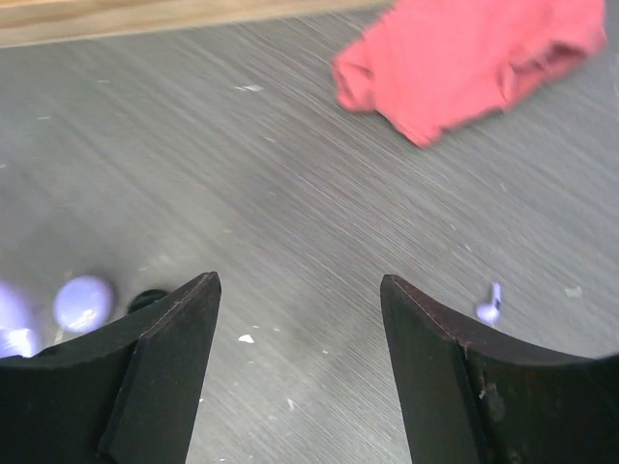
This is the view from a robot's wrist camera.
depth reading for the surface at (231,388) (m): 0.32
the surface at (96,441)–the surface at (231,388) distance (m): 0.27
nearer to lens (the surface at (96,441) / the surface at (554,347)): surface at (96,441)
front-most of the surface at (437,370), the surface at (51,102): surface at (437,370)
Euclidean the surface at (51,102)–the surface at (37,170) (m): 0.08
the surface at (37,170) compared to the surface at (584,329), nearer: surface at (584,329)
